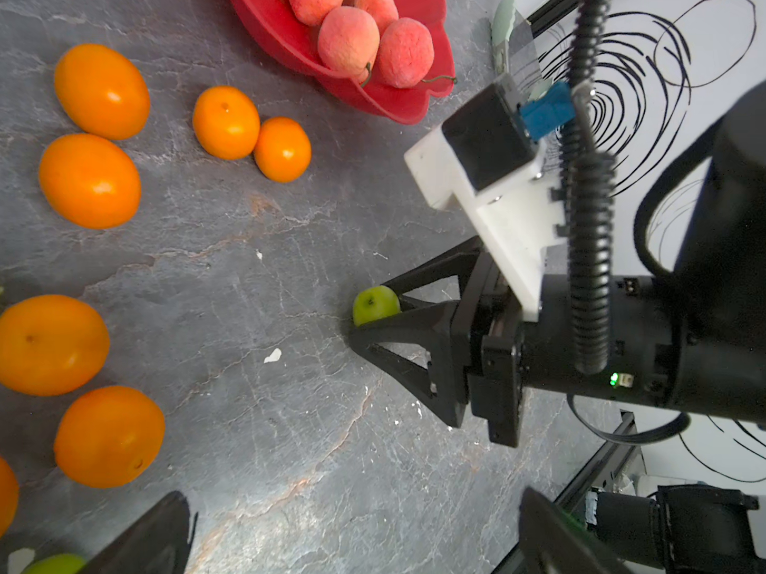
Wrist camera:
How far forward along the gripper's pointing direction does the small green fruit near (378, 304) sit relative to the gripper's fingertips (centimetres)? Round it. Digits only.
14

The small green fruit near (378, 304) is on the left or the right of the end effector?
right

